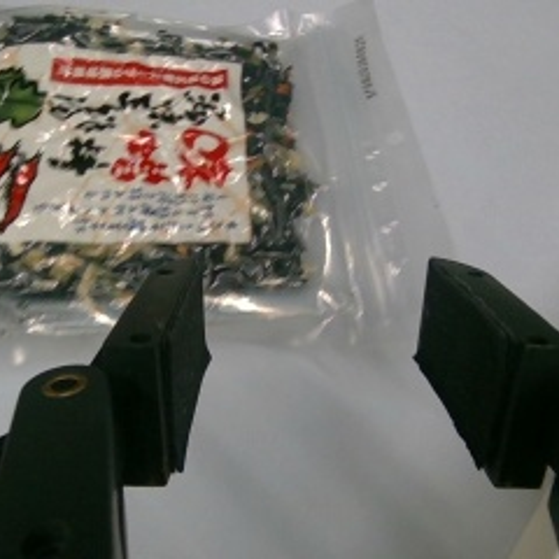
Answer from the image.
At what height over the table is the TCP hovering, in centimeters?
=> approx. 8.2 cm
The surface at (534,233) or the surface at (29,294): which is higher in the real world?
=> the surface at (29,294)
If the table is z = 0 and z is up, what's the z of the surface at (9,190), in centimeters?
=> approx. 2.6 cm
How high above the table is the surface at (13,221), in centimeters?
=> approx. 2.5 cm
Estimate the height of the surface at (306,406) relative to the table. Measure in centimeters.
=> approx. 0.0 cm
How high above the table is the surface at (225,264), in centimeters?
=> approx. 1.7 cm
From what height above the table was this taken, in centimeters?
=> approx. 18.4 cm
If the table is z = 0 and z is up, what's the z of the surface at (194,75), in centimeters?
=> approx. 2.2 cm
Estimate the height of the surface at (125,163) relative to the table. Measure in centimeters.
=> approx. 2.4 cm
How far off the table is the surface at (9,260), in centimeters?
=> approx. 2.4 cm
